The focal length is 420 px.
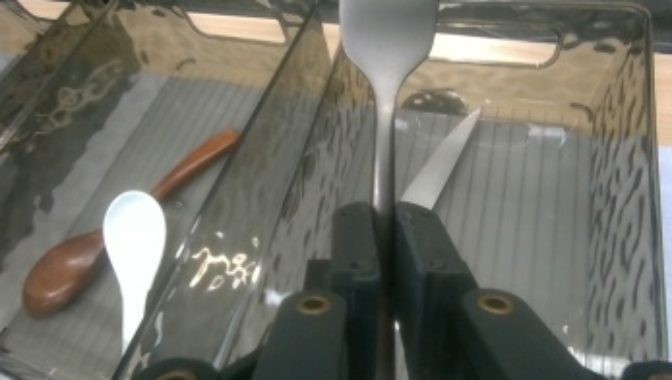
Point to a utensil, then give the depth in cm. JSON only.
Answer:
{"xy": [442, 165], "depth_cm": 27.2}

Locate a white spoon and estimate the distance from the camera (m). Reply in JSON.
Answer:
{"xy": [134, 231], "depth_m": 0.269}

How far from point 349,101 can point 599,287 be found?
6.75 inches

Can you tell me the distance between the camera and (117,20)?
0.307 metres

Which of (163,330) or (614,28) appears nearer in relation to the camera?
(163,330)

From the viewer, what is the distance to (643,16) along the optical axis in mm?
209

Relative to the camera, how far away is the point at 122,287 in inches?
10.07

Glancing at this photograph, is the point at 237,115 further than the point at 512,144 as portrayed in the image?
Yes

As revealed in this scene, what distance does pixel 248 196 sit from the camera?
23.5 centimetres

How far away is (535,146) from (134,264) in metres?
0.263

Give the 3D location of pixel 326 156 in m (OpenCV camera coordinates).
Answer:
(-0.005, -0.019, 0.238)

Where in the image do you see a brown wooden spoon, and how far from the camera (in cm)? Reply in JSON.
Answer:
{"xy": [88, 245], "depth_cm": 27.6}

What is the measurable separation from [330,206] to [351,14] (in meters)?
0.149

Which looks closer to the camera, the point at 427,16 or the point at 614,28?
the point at 427,16

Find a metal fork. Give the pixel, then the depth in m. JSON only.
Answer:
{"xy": [386, 33], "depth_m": 0.121}

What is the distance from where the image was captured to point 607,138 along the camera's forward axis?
23.3cm

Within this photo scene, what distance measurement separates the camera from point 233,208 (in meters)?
0.222

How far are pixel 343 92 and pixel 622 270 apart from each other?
0.555 ft

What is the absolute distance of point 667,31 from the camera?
3.601 feet

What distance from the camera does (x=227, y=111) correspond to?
1.084 feet

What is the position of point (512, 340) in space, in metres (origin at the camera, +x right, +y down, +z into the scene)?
(0.025, 0.022, 0.059)
